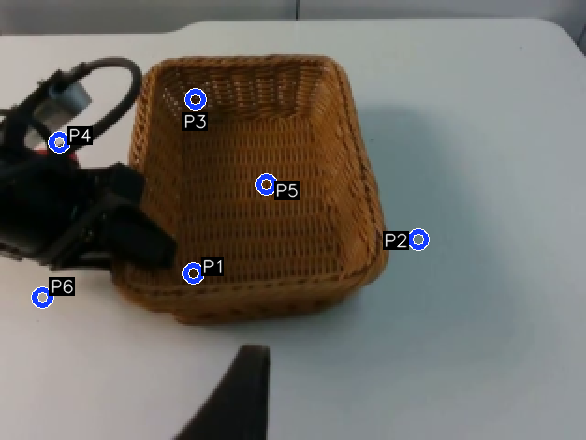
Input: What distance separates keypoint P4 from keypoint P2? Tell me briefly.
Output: 37.2 centimetres
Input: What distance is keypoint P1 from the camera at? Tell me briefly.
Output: Close to 46.8 centimetres.
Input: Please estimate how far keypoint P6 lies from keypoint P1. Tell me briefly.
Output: Roughly 12.1 centimetres in a straight line.
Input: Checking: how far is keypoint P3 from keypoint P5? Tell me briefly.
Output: 12.4 centimetres or so.
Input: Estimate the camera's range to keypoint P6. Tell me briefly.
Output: 45.4 centimetres from the camera.
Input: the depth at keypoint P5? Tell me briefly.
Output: Roughly 53.9 centimetres.
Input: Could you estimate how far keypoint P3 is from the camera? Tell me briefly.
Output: Estimated at 57.8 centimetres.
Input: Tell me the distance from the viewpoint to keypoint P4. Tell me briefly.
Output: It's 57.4 centimetres away.
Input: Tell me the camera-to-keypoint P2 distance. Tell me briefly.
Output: Keypoint P2 sits about 50.7 centimetres away.
